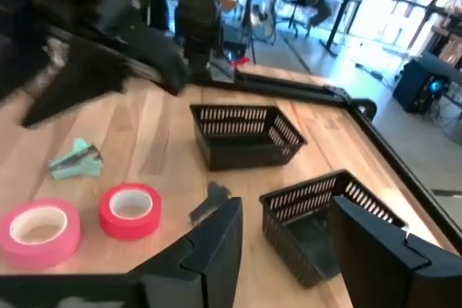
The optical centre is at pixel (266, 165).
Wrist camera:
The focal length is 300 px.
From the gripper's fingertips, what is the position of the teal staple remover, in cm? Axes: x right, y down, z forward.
-22.3, -1.8, 23.3
